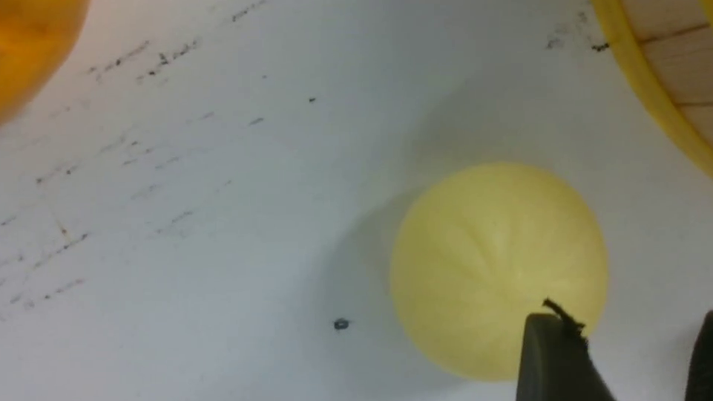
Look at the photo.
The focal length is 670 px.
the depth at pixel column 179, row 6? Answer in a sentence.
I'd say 17.9 centimetres.
Estimate the camera's range to pixel column 529, row 205. Answer in a sentence.
Its depth is about 15.3 centimetres.
How far does pixel column 110, row 263 lie from the point of view of this shot? Answer in a sentence.
That's 18.5 centimetres.
In this picture, how far from the camera is pixel column 41, row 28? Tell me briefly.
Looks like 14.5 centimetres.
Pick the nearer of pixel column 83, row 310 and pixel column 524, row 289. Answer in a sentence.
Pixel column 524, row 289 is nearer.
How far away does pixel column 558, row 344 sit from the point where this was shot? Tell me briefly.
Approximately 10.2 centimetres.
Now find how far pixel column 179, row 6 is from pixel column 110, row 263. Tell me briefly.
Just about 7.2 centimetres.
